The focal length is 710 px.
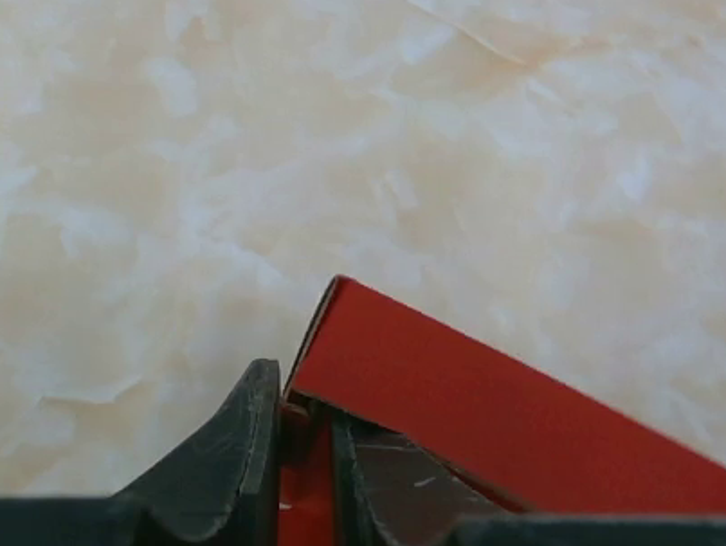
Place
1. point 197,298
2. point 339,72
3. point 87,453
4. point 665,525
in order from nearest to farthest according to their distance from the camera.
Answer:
1. point 665,525
2. point 87,453
3. point 197,298
4. point 339,72

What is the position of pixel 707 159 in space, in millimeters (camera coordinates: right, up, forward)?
(114, 38, 244)

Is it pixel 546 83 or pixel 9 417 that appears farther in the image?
pixel 546 83

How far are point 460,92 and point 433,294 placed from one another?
0.076 metres

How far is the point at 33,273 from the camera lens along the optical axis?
191 millimetres

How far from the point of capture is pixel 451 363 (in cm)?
11.8

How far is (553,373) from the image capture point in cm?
20.2

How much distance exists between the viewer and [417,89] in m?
0.239

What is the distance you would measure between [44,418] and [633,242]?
179 millimetres

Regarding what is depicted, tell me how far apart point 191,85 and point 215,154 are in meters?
0.028

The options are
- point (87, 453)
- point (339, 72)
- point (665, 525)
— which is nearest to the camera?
point (665, 525)

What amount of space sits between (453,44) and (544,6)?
0.041 meters

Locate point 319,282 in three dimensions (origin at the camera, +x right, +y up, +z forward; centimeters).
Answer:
(-1.3, -0.3, 20.3)

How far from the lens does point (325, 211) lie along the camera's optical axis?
8.40 inches

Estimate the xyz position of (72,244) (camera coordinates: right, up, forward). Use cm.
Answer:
(-8.4, 0.8, 19.6)

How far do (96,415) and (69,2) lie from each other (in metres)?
0.144

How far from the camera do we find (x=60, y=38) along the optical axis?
0.743 feet

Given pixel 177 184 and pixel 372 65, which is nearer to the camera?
pixel 177 184

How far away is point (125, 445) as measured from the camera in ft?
0.574

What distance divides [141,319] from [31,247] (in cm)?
3.9

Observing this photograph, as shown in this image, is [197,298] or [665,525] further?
[197,298]

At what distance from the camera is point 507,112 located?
0.240m

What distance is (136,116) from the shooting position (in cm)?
21.8
